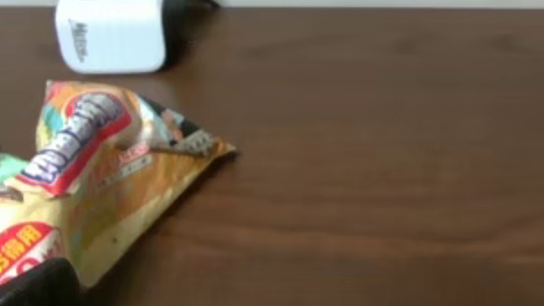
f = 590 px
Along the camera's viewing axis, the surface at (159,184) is 35 cm out.
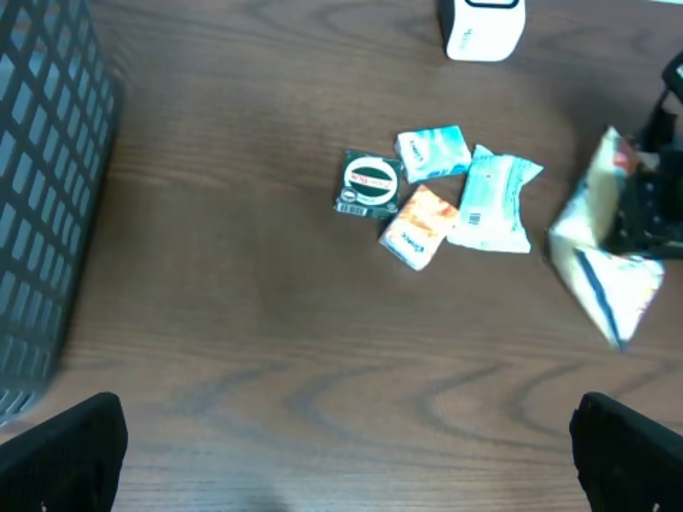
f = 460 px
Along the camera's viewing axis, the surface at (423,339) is 45 cm out.
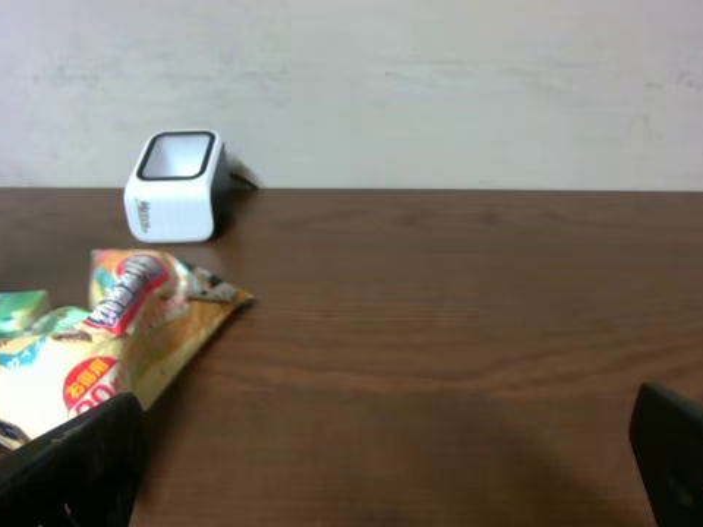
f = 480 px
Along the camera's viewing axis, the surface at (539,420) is 29 cm out.
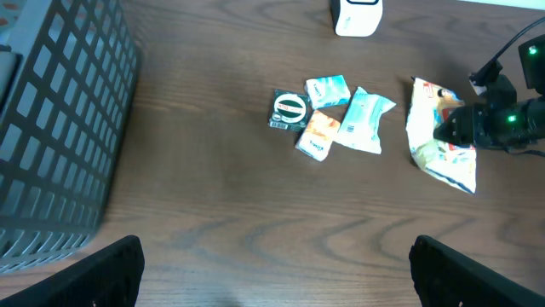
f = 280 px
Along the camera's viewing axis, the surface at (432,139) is 50 cm out.
